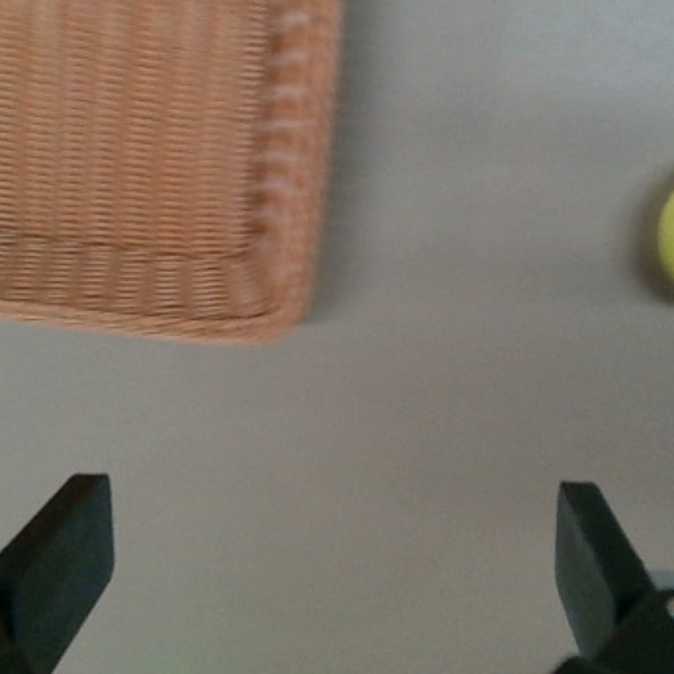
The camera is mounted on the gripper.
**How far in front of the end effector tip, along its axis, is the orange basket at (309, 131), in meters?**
0.273 meters.

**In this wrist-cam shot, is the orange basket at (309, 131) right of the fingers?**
Nope.

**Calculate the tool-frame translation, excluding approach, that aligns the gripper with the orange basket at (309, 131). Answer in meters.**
0.032 meters to the left / 0.097 meters up.

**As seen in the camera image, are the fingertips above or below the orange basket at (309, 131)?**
Below.

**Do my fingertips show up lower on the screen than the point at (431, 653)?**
Nope.

